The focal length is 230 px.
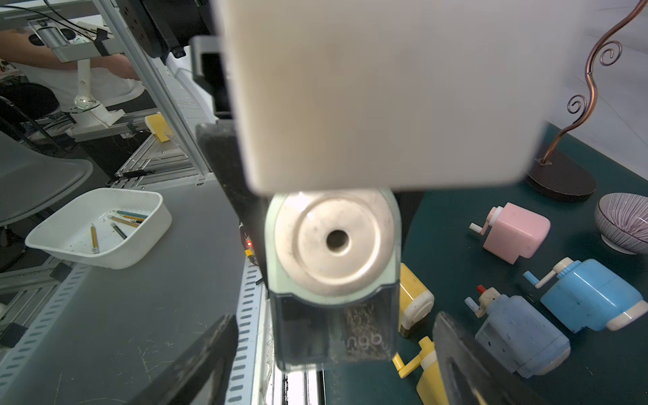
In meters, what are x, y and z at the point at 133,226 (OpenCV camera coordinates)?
(-0.479, 0.065, 0.544)

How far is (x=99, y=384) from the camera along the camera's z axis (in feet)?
1.056

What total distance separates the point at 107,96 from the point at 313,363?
4.496ft

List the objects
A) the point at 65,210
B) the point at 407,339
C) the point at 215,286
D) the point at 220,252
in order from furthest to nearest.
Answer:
1. the point at 65,210
2. the point at 220,252
3. the point at 215,286
4. the point at 407,339

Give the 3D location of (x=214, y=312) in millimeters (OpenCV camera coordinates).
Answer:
(-199, 180, 380)

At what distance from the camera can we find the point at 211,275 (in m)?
0.432

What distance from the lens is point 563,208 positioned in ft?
1.564

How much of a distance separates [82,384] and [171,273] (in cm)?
16.6

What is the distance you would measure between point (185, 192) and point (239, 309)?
39.6cm

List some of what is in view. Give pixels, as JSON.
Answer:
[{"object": "pale green pencil sharpener", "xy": [332, 242]}, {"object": "dark see-through tray", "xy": [332, 326]}]

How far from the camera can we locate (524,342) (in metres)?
0.259

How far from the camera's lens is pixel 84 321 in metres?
0.388

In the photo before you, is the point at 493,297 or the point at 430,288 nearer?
the point at 493,297

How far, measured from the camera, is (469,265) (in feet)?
1.333

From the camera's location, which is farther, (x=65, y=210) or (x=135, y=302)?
(x=65, y=210)

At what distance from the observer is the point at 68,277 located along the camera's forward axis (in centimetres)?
45.5

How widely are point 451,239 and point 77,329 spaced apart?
675mm

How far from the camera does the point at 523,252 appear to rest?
0.373 meters
